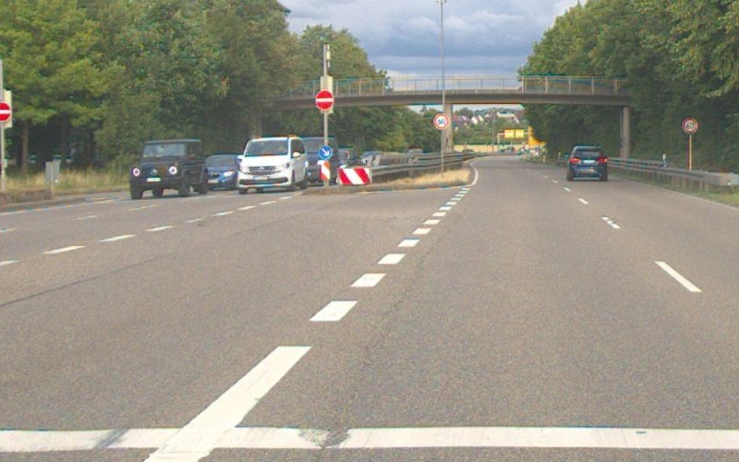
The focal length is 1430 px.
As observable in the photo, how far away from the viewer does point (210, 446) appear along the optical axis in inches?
295

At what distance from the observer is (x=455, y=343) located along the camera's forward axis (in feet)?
36.9

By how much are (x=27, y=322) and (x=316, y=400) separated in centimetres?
503

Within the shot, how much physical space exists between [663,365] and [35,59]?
76.0 meters

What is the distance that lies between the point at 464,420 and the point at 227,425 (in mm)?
1294

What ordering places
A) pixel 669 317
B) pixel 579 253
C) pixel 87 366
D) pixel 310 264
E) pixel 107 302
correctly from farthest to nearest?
pixel 579 253
pixel 310 264
pixel 107 302
pixel 669 317
pixel 87 366

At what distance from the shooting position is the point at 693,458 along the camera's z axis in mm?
7112

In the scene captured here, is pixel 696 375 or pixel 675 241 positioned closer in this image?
pixel 696 375

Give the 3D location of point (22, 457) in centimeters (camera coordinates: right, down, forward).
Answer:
(-168, 105, 738)

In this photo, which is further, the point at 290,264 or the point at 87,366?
the point at 290,264

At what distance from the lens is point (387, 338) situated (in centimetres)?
1165

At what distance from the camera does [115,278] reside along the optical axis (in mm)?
17232

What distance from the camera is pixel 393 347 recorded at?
11.1 meters

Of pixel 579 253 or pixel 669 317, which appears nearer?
pixel 669 317

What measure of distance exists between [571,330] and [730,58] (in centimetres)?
3917

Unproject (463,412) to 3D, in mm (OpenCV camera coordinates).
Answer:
(534, 983, 8221)

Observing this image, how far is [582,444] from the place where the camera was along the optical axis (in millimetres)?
7330

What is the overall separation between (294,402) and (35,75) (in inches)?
2917

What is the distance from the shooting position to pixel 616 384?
9.17 metres

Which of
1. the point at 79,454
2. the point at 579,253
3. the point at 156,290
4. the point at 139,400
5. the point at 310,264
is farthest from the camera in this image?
the point at 579,253

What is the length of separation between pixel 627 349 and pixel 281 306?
422 centimetres

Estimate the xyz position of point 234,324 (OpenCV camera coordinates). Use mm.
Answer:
(-1160, 768, 12749)

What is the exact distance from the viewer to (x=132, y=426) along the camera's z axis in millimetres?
8136
